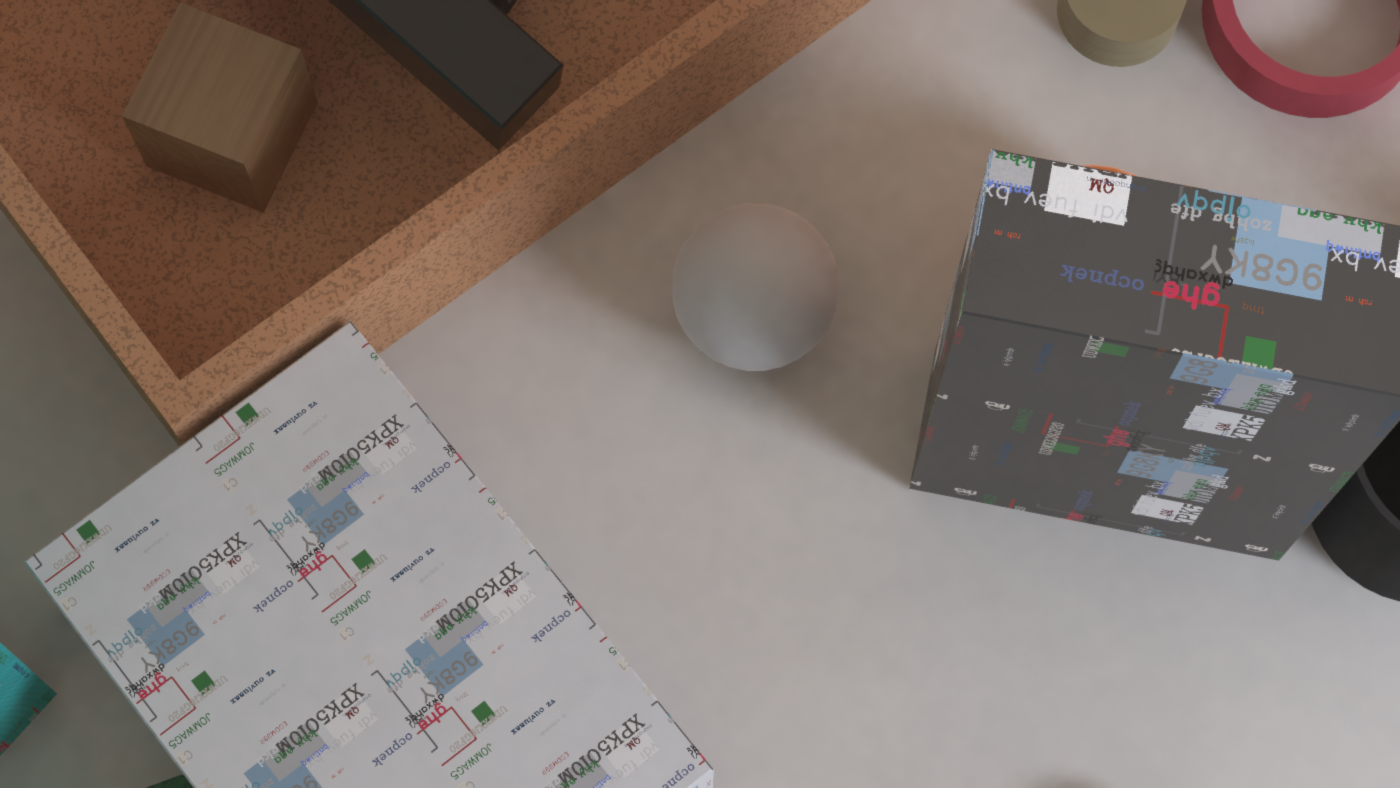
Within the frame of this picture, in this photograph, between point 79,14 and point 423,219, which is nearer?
point 423,219

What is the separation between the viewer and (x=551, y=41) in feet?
3.814

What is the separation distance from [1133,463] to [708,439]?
0.604ft

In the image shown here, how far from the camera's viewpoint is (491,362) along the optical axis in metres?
1.123

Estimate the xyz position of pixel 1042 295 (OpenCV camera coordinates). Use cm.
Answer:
(11.2, -3.2, 90.2)

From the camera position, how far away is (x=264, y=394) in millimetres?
1049

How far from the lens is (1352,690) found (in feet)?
3.560

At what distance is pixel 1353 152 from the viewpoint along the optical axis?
115.3 cm

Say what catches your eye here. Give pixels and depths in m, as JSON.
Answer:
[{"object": "block", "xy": [221, 107], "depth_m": 1.095}]

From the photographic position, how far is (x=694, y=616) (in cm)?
109.2

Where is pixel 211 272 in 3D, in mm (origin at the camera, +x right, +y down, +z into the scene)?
(-200, -50, 1131)

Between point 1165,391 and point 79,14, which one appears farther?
point 79,14

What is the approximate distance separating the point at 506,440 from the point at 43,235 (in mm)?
199

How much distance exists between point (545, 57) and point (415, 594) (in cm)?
22.0

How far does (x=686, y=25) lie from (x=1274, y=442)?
0.951 feet

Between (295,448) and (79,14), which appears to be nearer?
(295,448)

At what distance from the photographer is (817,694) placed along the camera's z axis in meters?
1.083

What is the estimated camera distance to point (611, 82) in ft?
3.540
